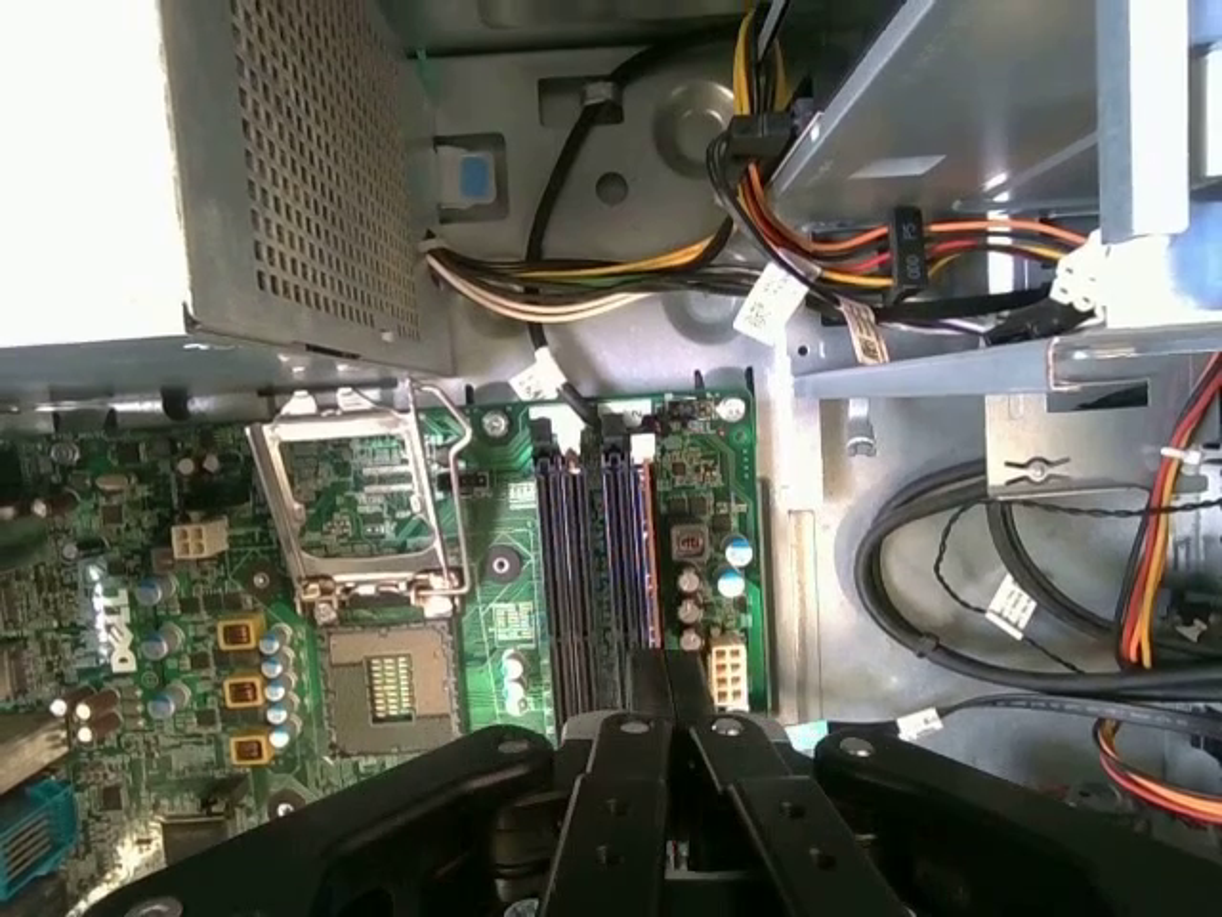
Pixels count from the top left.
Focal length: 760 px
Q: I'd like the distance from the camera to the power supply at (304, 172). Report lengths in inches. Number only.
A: 4.9
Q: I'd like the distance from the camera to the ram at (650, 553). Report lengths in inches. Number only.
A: 7.9
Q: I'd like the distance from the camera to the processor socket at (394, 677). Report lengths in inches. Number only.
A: 9.2
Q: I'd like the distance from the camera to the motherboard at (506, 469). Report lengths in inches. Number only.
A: 9.1
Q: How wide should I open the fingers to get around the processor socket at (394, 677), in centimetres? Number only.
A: 3.9
